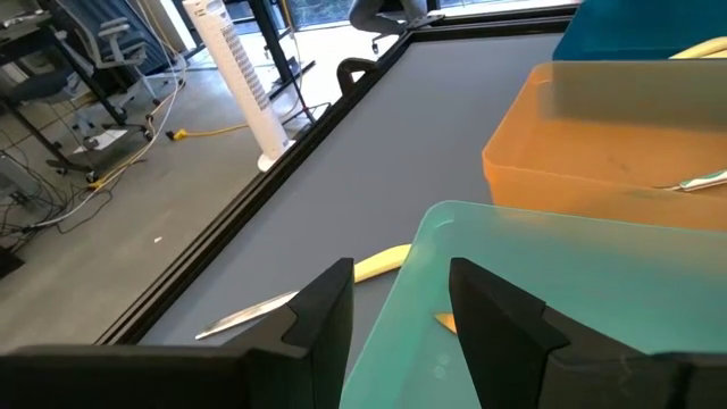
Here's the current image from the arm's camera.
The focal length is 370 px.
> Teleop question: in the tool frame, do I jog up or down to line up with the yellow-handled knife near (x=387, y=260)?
down
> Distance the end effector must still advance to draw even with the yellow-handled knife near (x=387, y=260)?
0.191 m
